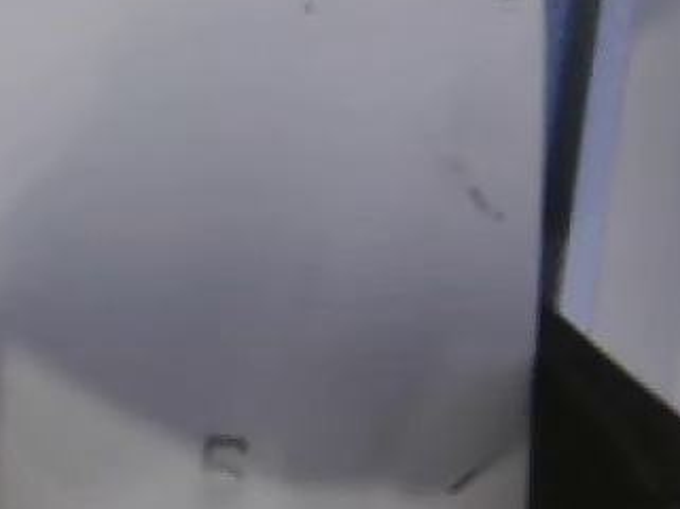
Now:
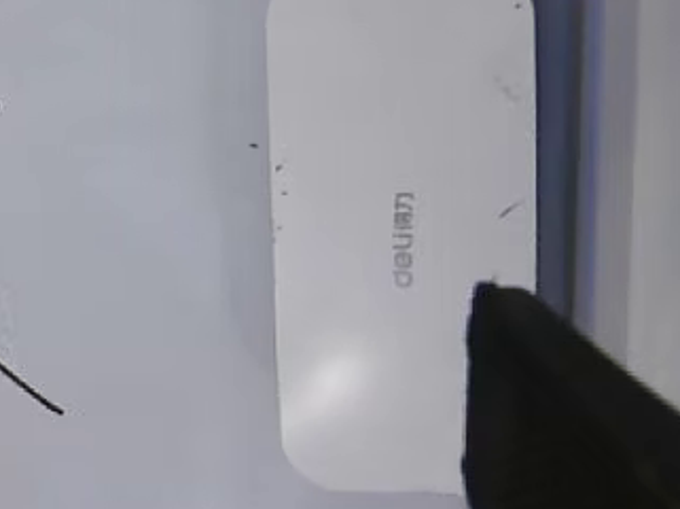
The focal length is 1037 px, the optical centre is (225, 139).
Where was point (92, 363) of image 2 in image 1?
out of view
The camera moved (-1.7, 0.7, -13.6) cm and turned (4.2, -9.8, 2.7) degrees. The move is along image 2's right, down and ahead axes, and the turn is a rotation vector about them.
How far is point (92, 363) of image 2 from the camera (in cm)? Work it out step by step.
Same point in image 1: out of view, so can't triangulate
Estimated depth ≈ 29.5 cm
